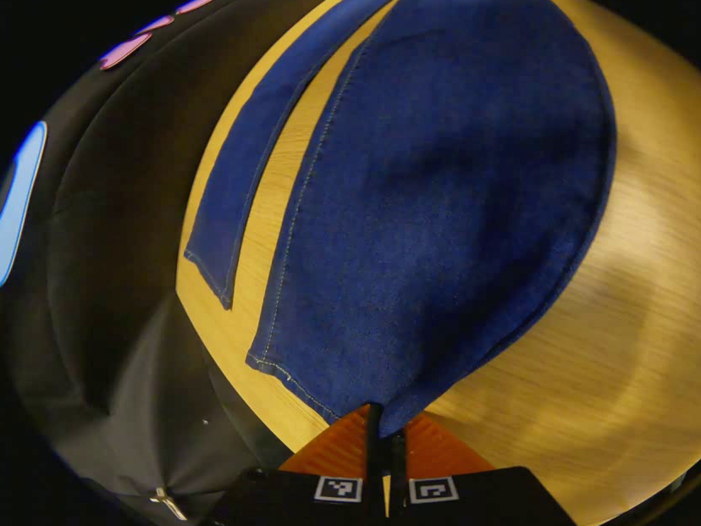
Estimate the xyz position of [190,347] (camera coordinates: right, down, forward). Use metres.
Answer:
(-0.333, 0.182, 0.456)

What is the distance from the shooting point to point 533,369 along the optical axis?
83 mm

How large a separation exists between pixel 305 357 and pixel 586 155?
210 millimetres

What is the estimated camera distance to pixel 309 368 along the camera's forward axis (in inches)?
6.89

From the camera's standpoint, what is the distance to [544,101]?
8.0 cm

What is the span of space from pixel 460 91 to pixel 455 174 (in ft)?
0.205

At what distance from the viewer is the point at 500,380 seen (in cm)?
9.2

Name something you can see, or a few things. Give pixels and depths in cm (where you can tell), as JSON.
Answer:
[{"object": "dark blue denim jeans", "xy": [433, 228], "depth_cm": 12.0}, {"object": "yellow wooden table", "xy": [662, 313]}]

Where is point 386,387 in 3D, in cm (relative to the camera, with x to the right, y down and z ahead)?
(1.7, 7.5, 12.9)

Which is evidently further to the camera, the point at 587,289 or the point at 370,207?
the point at 370,207

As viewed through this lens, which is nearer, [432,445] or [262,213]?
[432,445]

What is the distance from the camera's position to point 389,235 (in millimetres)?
138

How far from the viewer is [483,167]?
0.342 feet

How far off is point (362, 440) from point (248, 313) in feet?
0.656

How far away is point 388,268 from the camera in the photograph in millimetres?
136

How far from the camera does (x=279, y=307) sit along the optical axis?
0.671 feet

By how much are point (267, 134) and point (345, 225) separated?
19.4 cm
